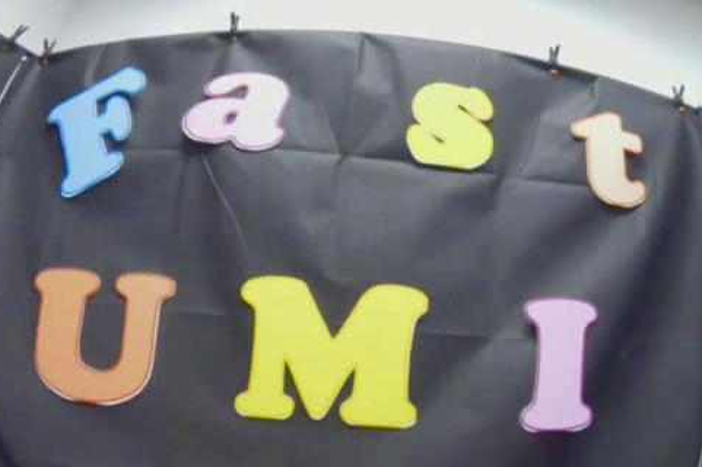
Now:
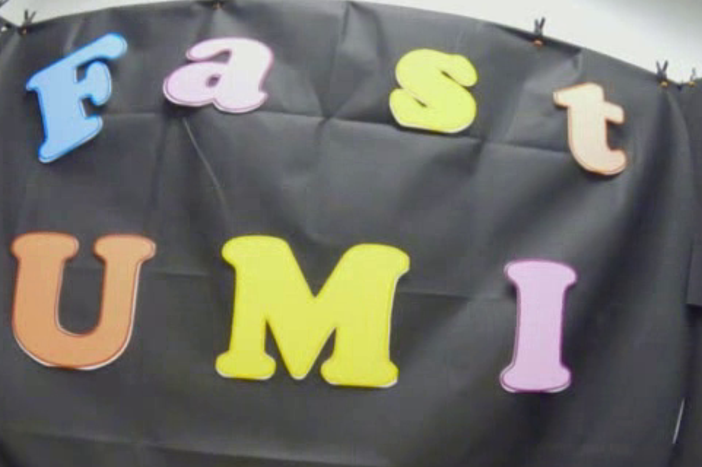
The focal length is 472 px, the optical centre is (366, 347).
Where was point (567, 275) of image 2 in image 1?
[587, 312]
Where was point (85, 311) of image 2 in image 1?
[106, 347]
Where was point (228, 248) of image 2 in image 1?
[247, 289]
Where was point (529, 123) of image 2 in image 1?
[546, 156]
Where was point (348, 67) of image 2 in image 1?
[364, 103]
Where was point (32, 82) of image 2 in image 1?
[53, 114]
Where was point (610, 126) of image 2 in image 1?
[629, 156]
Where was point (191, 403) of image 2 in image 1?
[211, 440]
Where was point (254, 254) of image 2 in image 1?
[273, 295]
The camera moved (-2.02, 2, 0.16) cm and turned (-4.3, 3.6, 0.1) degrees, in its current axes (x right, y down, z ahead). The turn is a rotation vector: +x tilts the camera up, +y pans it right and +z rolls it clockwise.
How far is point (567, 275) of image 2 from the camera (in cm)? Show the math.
Same point in image 1: (587, 312)
Lens distortion: too large to triangulate
Depth ~ 92.3 cm
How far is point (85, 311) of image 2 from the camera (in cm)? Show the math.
Same point in image 1: (106, 347)
Lens distortion: too large to triangulate
Depth ~ 78.5 cm
